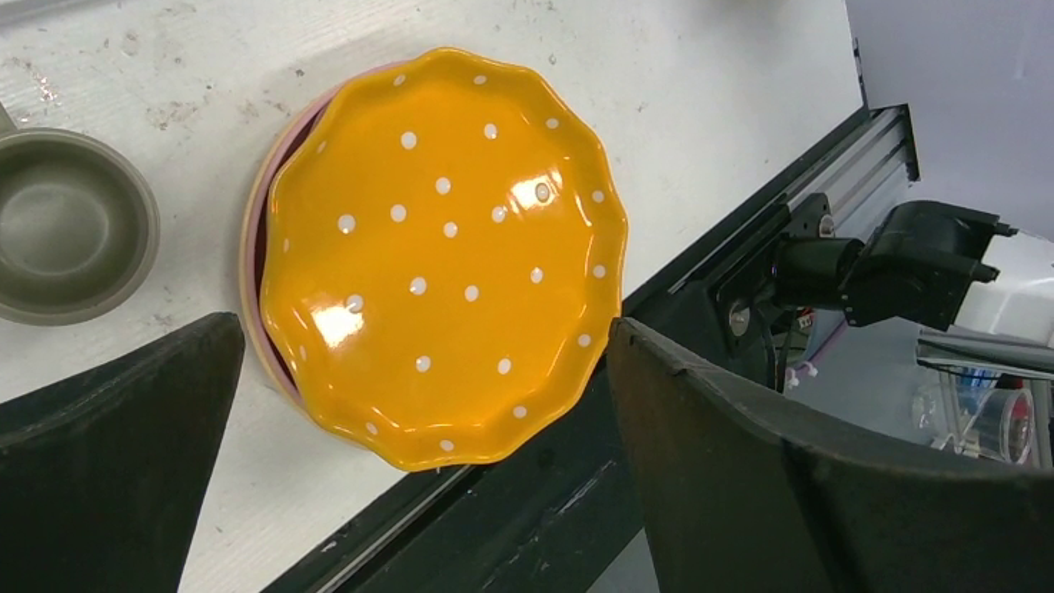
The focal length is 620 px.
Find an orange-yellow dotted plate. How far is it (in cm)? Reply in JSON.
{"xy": [449, 229], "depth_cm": 30.1}
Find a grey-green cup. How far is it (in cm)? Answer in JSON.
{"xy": [45, 222], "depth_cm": 24.3}
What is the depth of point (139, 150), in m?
0.269
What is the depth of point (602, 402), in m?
0.440
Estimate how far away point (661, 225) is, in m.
0.467
